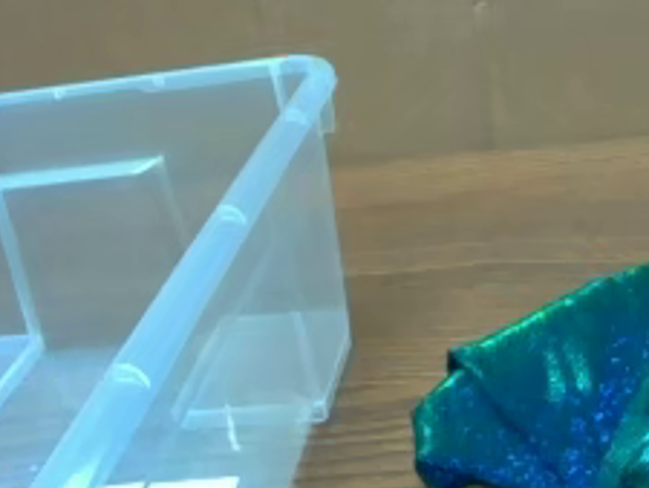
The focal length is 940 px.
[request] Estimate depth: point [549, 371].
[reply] It's roughly 342 millimetres from the lens.
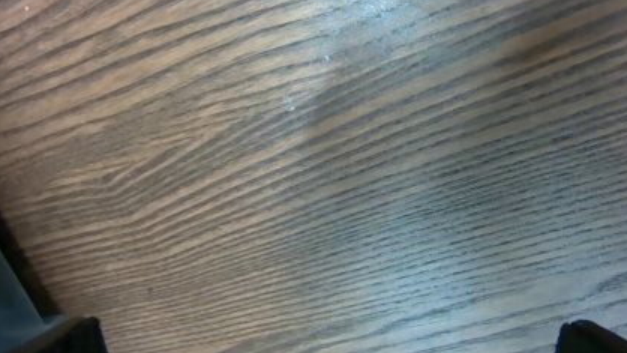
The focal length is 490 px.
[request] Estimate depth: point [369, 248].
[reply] It's roughly 184 millimetres from the lens.
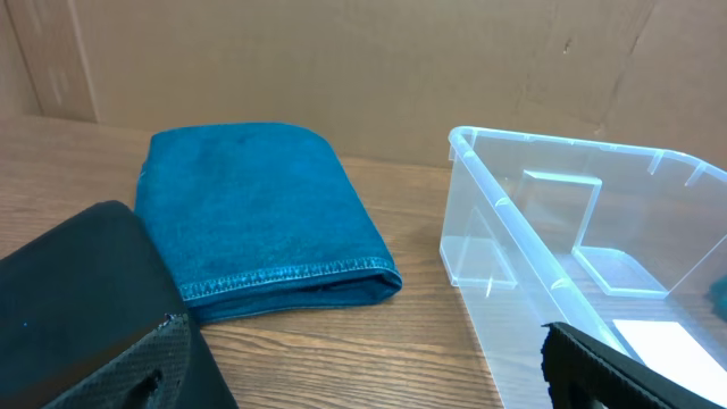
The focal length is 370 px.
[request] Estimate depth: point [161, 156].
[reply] It's roughly 406 millimetres from the lens.
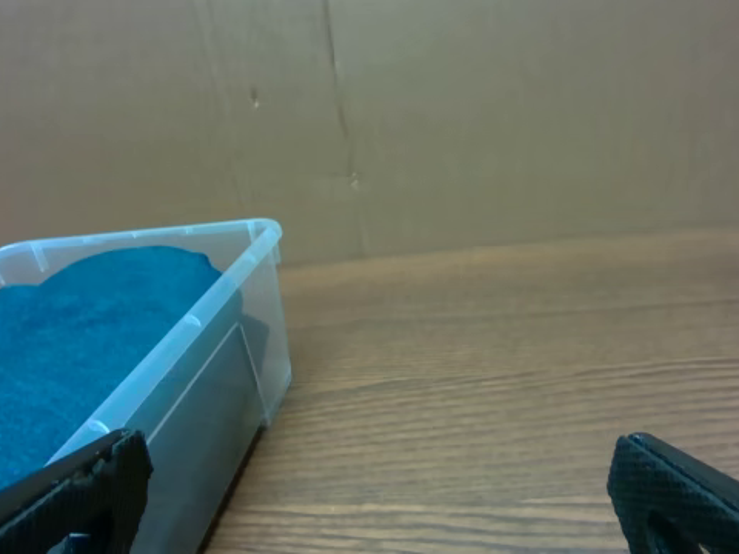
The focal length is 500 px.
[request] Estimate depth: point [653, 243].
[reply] It's roughly 559 millimetres from the lens.
